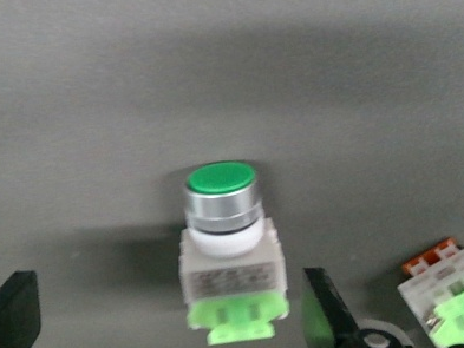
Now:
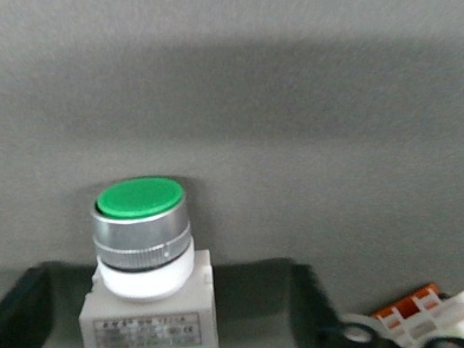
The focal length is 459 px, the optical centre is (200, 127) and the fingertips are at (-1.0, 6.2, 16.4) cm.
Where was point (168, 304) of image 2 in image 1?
[247, 259]
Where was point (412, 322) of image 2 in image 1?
[436, 268]
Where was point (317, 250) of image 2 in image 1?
[357, 213]
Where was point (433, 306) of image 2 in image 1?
[452, 254]
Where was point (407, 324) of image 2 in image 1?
[432, 270]
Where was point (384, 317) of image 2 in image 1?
[412, 266]
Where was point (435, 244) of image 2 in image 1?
[451, 205]
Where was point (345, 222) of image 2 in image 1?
[378, 191]
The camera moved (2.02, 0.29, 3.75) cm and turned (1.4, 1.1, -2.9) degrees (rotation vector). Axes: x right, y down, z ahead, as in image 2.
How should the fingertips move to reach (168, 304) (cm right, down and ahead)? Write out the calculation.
Same point in image 1: (247, 259)
Lens distortion: small
Without the rotation = (247, 259) rotated by (-1.4, -1.1, 2.9) degrees = (231, 273)
Shift in x = 231 - 168 = 63 px
Pixels from centre = 231 - 200 = 31 px
Depth = (focal length * move right - pixels from centre * move ahead) / shift = (459 * 2.02 - 31 * 3.75) / 63 = (927.18 - 116.25) / 63 = 810.93 / 63 = 12.9 cm
Right of the camera = (x - centre x) * depth / focal length = (168 - 200) * 12.9 / 459 = -0.9 cm
Down from the camera = (y - centre y) * depth / focal length = (304 - 127) * 12.9 / 459 = 5.0 cm
From the fingertips = (right, down, depth) - fingertips = (-0.9, 5.0, 12.9) - (-1.0, 6.2, 16.4) = (0.1, -1.2, -3.5) cm
Would closing now pinch that exact spot? maybe
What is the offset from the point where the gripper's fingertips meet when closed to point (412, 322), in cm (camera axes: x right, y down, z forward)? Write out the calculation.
Same point in image 1: (436, 268)
Lens distortion: small
Without the rotation = (436, 268) rotated by (-1.4, -1.1, 2.9) degrees = (419, 291)
Shift in y = 291 - 322 = -31 px
Pixels from centre = 291 - 127 = 164 px
Depth = (focal length * move down - pixels from centre * move ahead) / shift = (459 * 0.29 - 164 * 3.75) / (-31) = (133.11 - 615) / (-31) = -481.89 / (-31) = 15.5 cm
Right of the camera = (x - centre x) * depth / focal length = (412 - 200) * 15.5 / 459 = 7.2 cm
Down from the camera = (y - centre y) * depth / focal length = (322 - 127) * 15.5 / 459 = 6.6 cm
From the fingertips = (right, down, depth) - fingertips = (7.2, 6.6, 15.5) - (-1.0, 6.2, 16.4) = (8.2, 0.4, -0.9) cm
Would closing now pinch that exact spot? no
